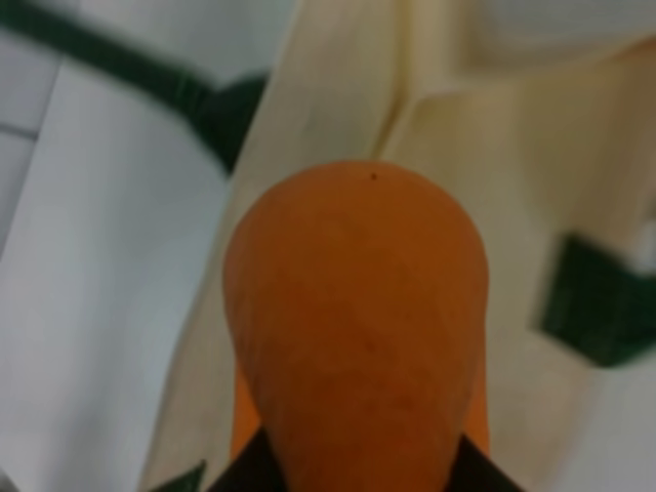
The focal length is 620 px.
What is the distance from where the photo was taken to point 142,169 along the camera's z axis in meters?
0.52

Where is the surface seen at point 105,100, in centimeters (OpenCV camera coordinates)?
(-19.9, -13.4, 56.2)

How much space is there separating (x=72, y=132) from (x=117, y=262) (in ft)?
0.48

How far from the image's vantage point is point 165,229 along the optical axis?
499 millimetres

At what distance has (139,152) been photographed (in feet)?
1.73

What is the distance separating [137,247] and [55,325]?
0.417 ft

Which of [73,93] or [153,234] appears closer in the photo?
[153,234]

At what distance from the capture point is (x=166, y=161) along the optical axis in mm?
505

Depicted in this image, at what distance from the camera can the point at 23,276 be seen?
24.03 inches

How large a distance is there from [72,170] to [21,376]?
7.94 inches

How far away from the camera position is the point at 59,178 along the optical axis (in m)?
0.59

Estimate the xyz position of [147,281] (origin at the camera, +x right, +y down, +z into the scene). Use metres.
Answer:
(-0.146, 0.026, 0.506)

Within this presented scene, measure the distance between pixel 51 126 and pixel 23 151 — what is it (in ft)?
0.12

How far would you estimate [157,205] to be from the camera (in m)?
0.51

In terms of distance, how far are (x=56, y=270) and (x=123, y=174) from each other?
0.12m

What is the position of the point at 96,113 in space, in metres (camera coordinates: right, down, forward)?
(-0.209, -0.125, 0.568)

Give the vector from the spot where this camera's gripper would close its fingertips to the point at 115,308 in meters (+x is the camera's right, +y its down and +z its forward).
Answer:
(-0.183, 0.019, 0.407)

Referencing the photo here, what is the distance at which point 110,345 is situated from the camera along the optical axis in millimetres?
526

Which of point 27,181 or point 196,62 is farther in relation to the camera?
point 27,181

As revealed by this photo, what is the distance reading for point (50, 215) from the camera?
595 mm

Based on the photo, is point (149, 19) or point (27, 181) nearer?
point (149, 19)

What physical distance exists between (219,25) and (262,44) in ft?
0.17

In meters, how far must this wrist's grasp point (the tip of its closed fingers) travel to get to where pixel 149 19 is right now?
0.47
